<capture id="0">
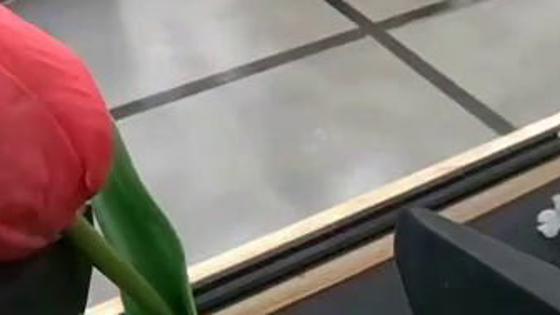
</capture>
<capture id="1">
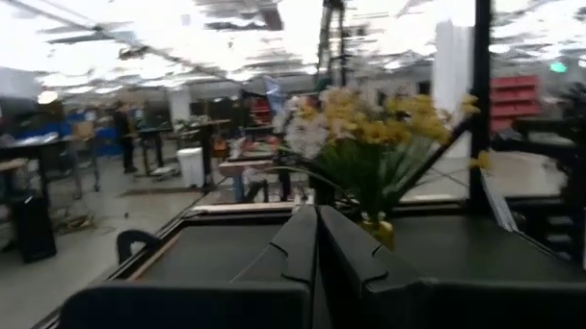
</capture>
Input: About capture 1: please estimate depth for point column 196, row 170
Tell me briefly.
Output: About 15.9ft from the camera.
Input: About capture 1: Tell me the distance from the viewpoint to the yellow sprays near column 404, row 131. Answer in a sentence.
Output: The camera is 1.5ft from the yellow sprays near column 404, row 131.
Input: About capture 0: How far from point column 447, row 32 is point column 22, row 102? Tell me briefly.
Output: Around 8.0ft.
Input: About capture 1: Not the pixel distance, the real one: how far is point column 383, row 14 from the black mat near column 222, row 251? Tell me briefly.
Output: Somewhere around 15.3ft.
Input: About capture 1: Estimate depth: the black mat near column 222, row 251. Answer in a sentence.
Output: That's 2.1ft.
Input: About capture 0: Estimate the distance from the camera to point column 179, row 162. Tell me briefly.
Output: Somewhere near 5.9ft.
